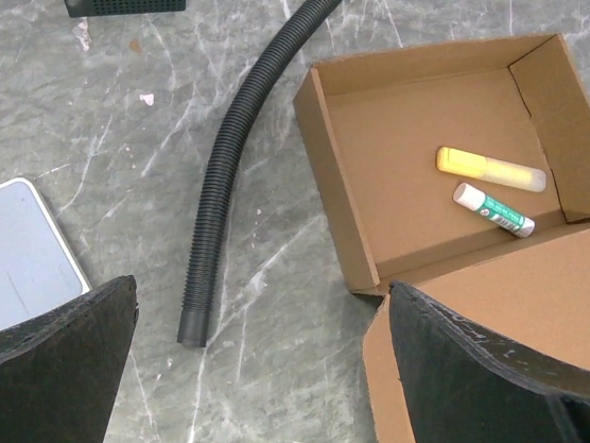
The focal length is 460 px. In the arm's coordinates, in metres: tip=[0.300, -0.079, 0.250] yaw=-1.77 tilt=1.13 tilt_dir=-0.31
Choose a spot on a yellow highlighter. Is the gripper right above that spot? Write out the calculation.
Yellow highlighter: pixel (461, 163)
Going straight down, the gripper lands at: (205, 319)
Error right in the image ~ 0.232 m
Error up in the image ~ 0.151 m
Image right, in the arm's axes = (cos(yaw), sin(yaw)) = (cos(-1.77), sin(-1.77)) = (-0.198, -0.980)
Image up, in the arm's axes = (-sin(yaw), cos(yaw)) = (0.980, -0.198)
Move = error right * image right + error up * image up = 0.232 * (-0.198, -0.980) + 0.151 * (0.980, -0.198) = (0.102, -0.257) m
New position = tip + move = (0.300, -0.079) + (0.102, -0.257) = (0.402, -0.336) m
Distance to move = sqrt(0.102**2 + (-0.257)**2) = 0.277 m
Lined up (within 0.02 m)? 0.277 >= 0.02, so no
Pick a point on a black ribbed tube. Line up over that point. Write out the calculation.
Black ribbed tube: pixel (210, 216)
Going straight down, the gripper lands at: (205, 319)
Error right in the image ~ 0.001 m
Error up in the image ~ 0.082 m
Image right, in the arm's axes = (cos(yaw), sin(yaw)) = (cos(-1.77), sin(-1.77)) = (-0.198, -0.980)
Image up, in the arm's axes = (-sin(yaw), cos(yaw)) = (0.980, -0.198)
Move = error right * image right + error up * image up = 0.001 * (-0.198, -0.980) + 0.082 * (0.980, -0.198) = (0.080, -0.017) m
New position = tip + move = (0.300, -0.079) + (0.080, -0.017) = (0.380, -0.096) m
Distance to move = sqrt(0.080**2 + (-0.017)**2) = 0.082 m
Lined up before the move (within 0.02 m)? 0.082 >= 0.02, so no
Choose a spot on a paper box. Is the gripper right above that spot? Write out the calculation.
Paper box: pixel (586, 289)
Going straight down, the gripper lands at: (205, 319)
Error right in the image ~ 0.335 m
Error up in the image ~ 0.033 m
Image right, in the arm's axes = (cos(yaw), sin(yaw)) = (cos(-1.77), sin(-1.77)) = (-0.198, -0.980)
Image up, in the arm's axes = (-sin(yaw), cos(yaw)) = (0.980, -0.198)
Move = error right * image right + error up * image up = 0.335 * (-0.198, -0.980) + 0.033 * (0.980, -0.198) = (-0.034, -0.335) m
New position = tip + move = (0.300, -0.079) + (-0.034, -0.335) = (0.266, -0.414) m
Distance to move = sqrt((-0.034)**2 + (-0.335)**2) = 0.337 m
Lined up (within 0.02 m)? 0.337 >= 0.02, so no
